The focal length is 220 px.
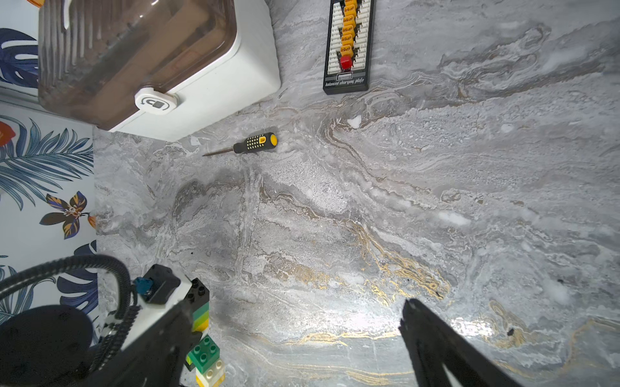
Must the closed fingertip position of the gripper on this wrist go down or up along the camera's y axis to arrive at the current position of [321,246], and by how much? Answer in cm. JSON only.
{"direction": "down", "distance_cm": 3.4}

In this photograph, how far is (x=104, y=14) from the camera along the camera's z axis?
241mm

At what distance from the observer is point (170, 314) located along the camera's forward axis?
0.08 meters

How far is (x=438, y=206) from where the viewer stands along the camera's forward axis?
0.28 metres

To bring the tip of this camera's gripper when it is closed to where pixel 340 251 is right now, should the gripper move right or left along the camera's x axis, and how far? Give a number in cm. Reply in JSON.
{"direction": "right", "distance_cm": 6.1}

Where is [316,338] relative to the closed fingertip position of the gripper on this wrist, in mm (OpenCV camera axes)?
(24, 168, 244)

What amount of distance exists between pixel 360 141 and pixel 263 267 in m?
0.26

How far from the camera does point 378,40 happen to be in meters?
0.33

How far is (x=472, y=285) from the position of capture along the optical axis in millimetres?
259

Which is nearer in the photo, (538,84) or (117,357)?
(117,357)

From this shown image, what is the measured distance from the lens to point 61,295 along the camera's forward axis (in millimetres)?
605

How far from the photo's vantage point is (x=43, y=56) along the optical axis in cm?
30.5

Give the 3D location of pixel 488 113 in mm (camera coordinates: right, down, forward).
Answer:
(232, -87, 266)

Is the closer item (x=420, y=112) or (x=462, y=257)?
(x=462, y=257)

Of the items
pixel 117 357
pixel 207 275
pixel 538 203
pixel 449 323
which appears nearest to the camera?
pixel 117 357

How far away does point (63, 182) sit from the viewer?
2.171 ft

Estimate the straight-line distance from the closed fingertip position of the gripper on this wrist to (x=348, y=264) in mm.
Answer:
246

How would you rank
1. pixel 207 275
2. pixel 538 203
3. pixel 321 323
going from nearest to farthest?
pixel 538 203 → pixel 321 323 → pixel 207 275

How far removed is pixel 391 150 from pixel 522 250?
180 mm

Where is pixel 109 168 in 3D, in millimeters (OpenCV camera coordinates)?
(-565, -57, 641)

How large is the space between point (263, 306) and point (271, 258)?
0.08 m

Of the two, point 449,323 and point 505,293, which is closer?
point 505,293

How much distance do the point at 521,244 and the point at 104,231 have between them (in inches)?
35.50

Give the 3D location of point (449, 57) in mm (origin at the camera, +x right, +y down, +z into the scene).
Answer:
(199, -164, 288)

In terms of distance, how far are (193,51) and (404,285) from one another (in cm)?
39.4

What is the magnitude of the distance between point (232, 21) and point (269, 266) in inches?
13.53

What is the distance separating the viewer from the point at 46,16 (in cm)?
31.3
